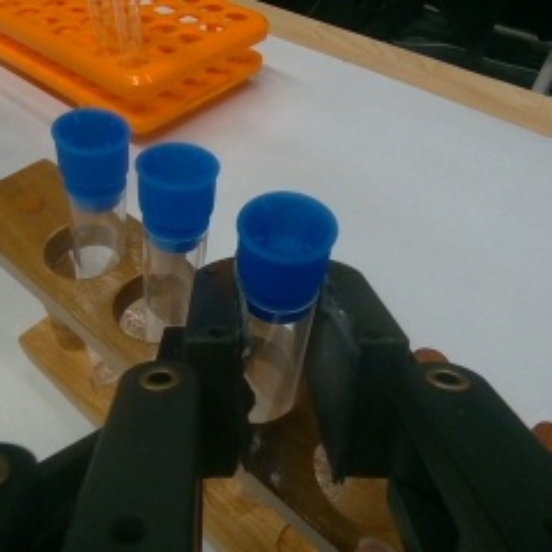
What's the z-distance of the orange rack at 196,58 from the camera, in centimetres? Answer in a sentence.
The depth is 30.1 centimetres.
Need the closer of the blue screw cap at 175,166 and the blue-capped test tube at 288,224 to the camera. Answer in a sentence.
The blue-capped test tube is nearer.
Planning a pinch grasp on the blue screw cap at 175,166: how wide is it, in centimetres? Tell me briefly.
Looks like 1.4 centimetres.
